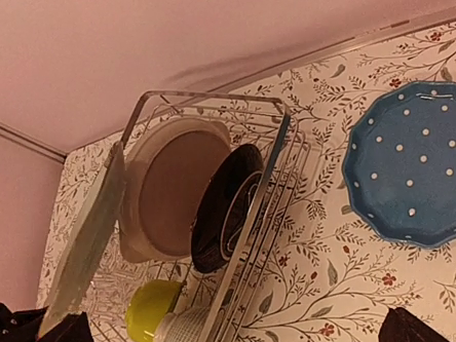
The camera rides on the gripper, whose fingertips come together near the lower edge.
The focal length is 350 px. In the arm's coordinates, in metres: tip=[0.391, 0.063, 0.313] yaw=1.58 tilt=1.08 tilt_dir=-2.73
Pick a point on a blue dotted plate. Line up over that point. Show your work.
Blue dotted plate: pixel (427, 158)
Spot straight below the gripper: (408, 317)
Offset right in the picture ≈ 0.056 m
Offset up in the picture ≈ 0.165 m
Picture right, in the arm's axes = (cos(yaw), sin(yaw)) = (cos(1.58), sin(1.58)) = (-0.009, 1.000)
Picture up, in the arm's axes = (-sin(yaw), cos(yaw)) = (-1.000, -0.009)
Move = offset right · picture right + offset up · picture up = 0.056 · (-0.009, 1.000) + 0.165 · (-1.000, -0.009) = (-0.166, 0.055) m
Target = tip + move = (0.391, 0.063) + (-0.166, 0.055) = (0.225, 0.118) m
Length of the move = √((-0.166)² + 0.055²) = 0.175 m
Lined up before moving (within 0.02 m)? 0.175 ≥ 0.02, so no
